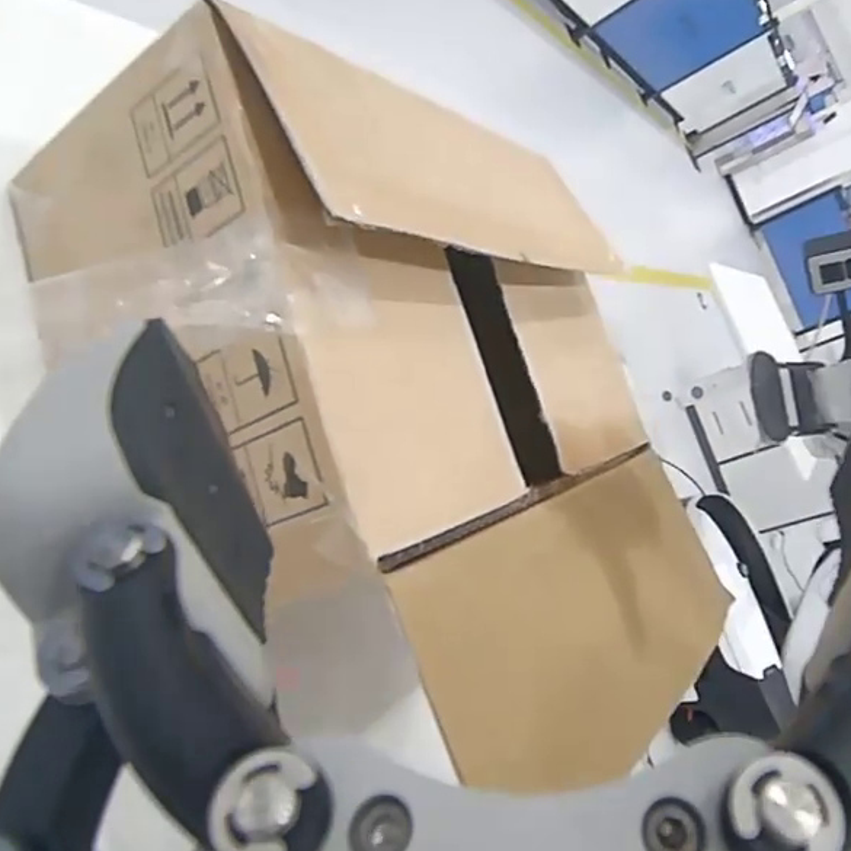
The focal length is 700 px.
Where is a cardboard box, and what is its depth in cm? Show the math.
Pixel: (441, 403)
Endpoints: (159, 39), (658, 726)
Size in the image = √((658 - 159)² + (726 - 39)²) = 849 px
Physical size ≈ 37.0 cm
Depth = focal length × physical size / size in the image = 700 × 37.0 / 849 = 30.5 cm
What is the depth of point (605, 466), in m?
0.428
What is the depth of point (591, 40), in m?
4.265
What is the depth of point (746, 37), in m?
4.850
